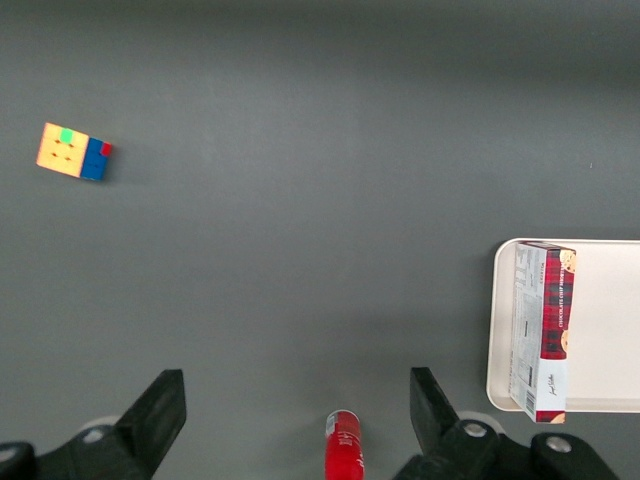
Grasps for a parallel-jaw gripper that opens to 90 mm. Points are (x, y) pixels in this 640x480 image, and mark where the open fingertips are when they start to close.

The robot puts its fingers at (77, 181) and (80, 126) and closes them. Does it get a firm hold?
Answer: Yes

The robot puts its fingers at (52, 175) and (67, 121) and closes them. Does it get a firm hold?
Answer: Yes

